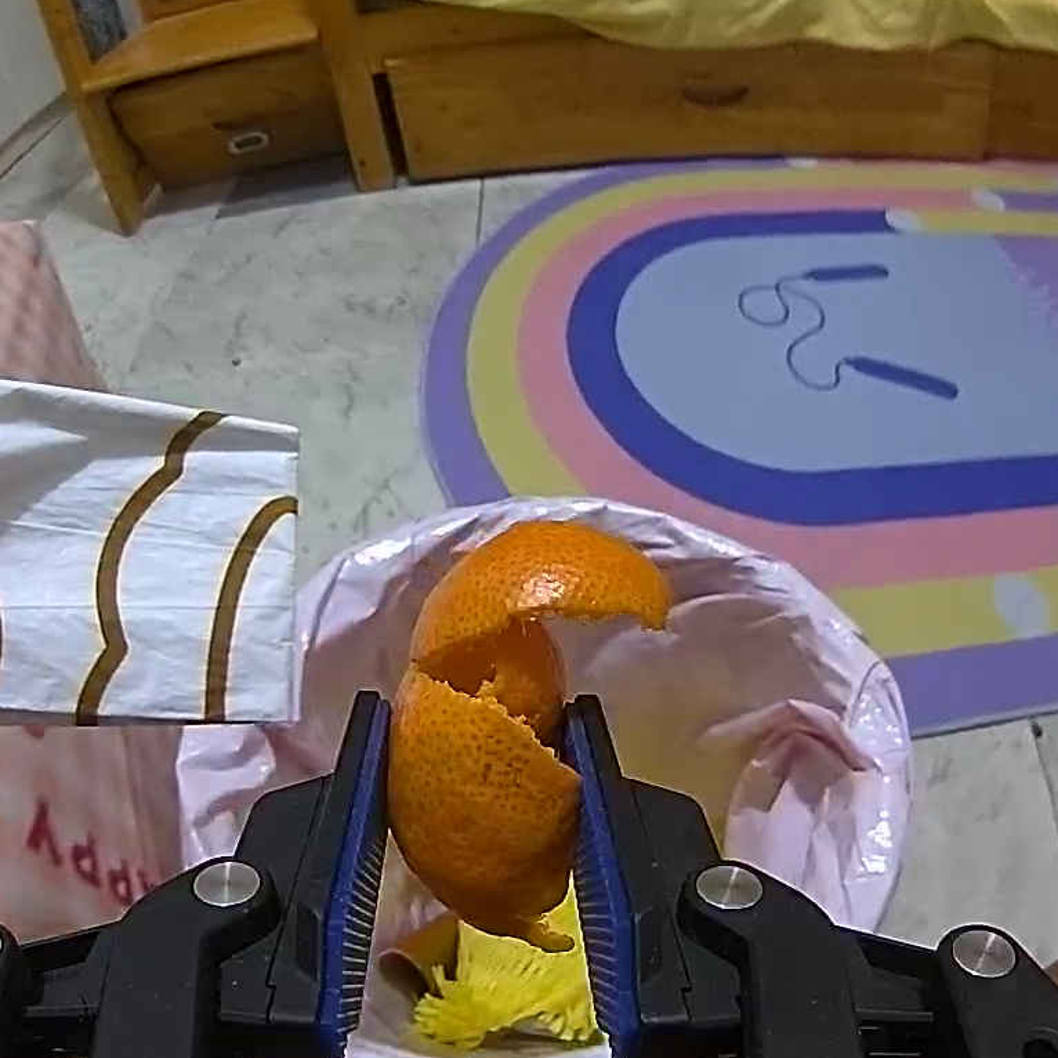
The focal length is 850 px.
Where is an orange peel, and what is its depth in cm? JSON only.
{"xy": [482, 814], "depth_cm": 9.9}
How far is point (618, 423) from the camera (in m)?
0.815
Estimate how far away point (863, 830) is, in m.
0.255
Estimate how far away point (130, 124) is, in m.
1.265
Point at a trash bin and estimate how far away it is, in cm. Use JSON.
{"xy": [758, 707], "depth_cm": 35.9}
